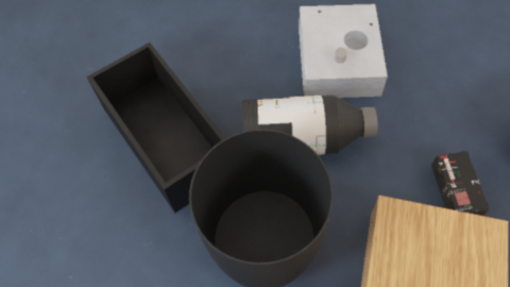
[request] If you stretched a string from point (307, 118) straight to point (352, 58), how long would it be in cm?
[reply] 9.8
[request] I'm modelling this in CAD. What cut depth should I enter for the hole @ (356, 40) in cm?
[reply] 1.6
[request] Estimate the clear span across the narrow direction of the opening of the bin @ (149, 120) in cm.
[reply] 6.3
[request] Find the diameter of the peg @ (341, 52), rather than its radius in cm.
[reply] 1.2
